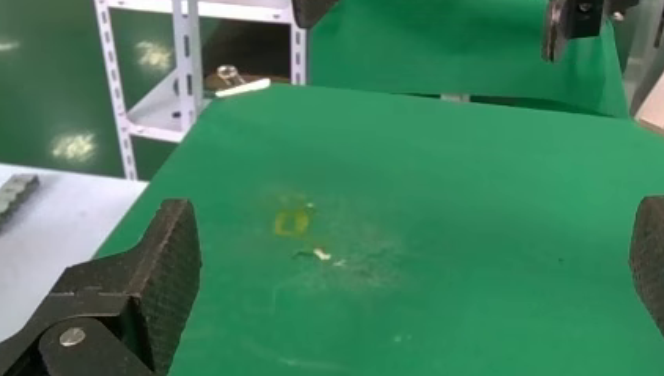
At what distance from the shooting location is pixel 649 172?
740 mm

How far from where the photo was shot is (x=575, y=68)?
1.29m

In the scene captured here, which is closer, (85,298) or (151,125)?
(85,298)

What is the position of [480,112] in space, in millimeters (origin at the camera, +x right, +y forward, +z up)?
(187, 849, 95)

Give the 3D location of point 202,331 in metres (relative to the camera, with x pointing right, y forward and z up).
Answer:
(-0.098, 0.531, -0.109)

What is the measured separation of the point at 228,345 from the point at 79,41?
271.4 centimetres

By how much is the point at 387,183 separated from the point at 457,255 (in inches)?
4.96

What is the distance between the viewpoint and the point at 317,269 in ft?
1.95

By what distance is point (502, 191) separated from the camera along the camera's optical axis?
2.299 feet

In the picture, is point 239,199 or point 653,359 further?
point 239,199

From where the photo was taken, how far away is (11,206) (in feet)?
2.64

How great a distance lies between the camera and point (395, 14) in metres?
1.36

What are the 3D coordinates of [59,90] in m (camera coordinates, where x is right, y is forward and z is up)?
(-1.002, 2.561, 0.361)

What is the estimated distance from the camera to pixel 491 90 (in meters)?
1.40

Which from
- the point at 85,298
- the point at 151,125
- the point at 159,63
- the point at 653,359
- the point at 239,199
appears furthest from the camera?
the point at 159,63

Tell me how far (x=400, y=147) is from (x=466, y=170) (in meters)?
0.08

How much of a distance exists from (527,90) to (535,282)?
874 millimetres

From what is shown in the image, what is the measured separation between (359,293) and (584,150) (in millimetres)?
362

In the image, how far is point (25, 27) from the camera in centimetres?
304.6

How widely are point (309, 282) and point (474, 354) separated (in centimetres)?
14.9

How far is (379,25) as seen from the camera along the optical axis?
137.4 centimetres

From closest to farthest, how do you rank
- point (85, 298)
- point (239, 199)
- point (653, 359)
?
point (85, 298)
point (653, 359)
point (239, 199)

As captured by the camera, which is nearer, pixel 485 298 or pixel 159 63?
pixel 485 298
